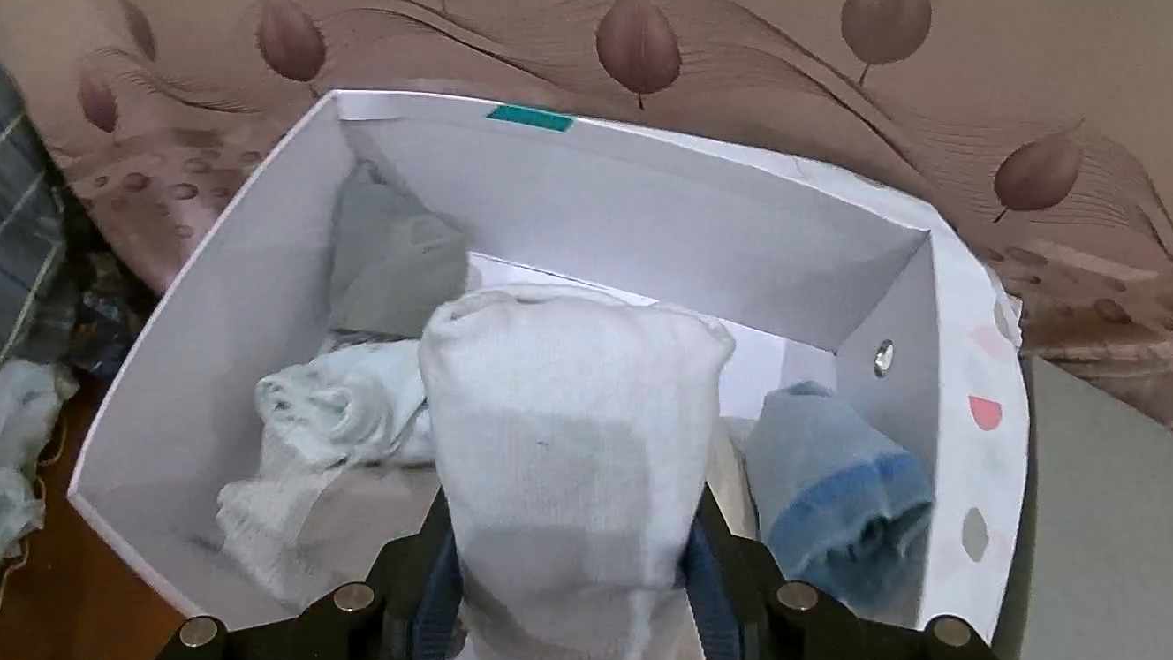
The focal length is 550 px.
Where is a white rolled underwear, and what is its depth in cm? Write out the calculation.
Position in the image: (569, 451)
Edge pixels: (441, 486), (693, 516)
Apparent size = sqrt((693 - 441)^2 + (516 - 486)^2) = 254 px
Actual size ≈ 4.9 cm
Distance from the camera = focal length * actual size / apparent size = 550 * 4.9 / 254 = 10.6 cm
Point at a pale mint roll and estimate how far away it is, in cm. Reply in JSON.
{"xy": [340, 407], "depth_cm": 20.5}
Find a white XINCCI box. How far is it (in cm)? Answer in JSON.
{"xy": [888, 246], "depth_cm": 20.5}
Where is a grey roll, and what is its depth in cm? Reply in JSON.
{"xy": [396, 266], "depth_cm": 26.1}
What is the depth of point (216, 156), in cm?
43.7
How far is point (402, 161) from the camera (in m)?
0.260
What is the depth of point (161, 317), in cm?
16.9
